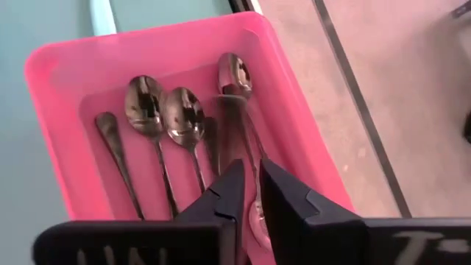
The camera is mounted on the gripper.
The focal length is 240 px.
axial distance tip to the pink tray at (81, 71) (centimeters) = 8.8
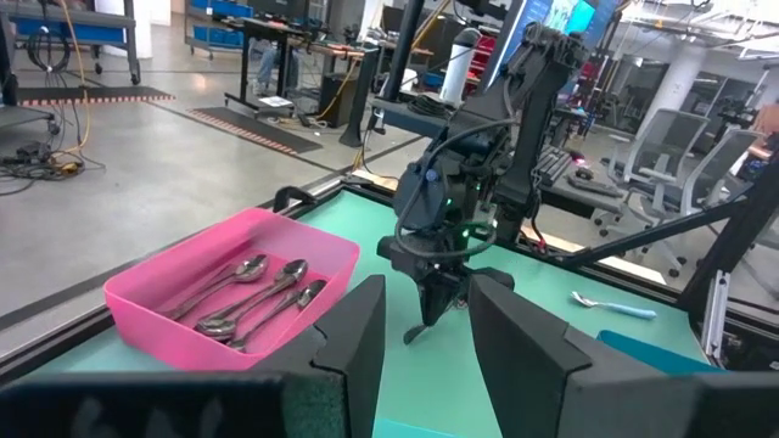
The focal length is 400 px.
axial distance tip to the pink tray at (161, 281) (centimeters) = 30.6
